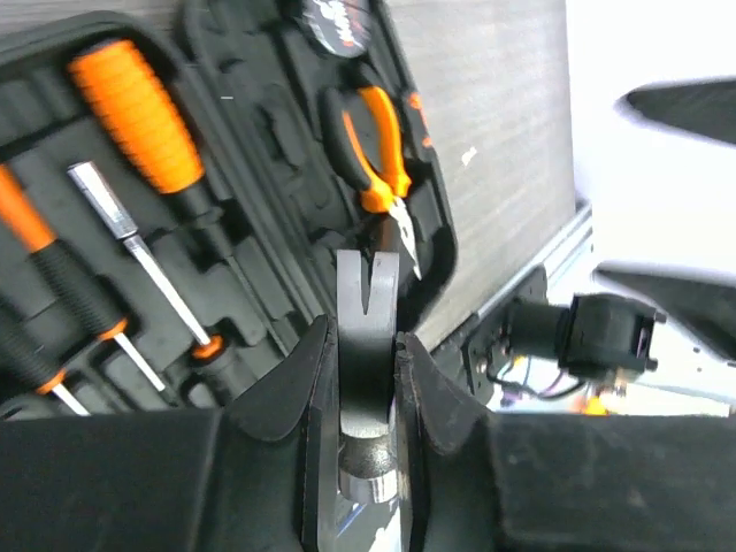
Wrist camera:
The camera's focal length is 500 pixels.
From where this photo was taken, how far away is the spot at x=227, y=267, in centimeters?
25.3cm
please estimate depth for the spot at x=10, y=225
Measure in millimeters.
182mm
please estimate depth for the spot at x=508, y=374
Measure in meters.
0.574m
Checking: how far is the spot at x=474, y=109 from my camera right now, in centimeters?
47.2cm
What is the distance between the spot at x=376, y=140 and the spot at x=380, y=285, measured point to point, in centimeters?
21.8cm
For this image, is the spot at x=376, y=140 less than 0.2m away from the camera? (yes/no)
no
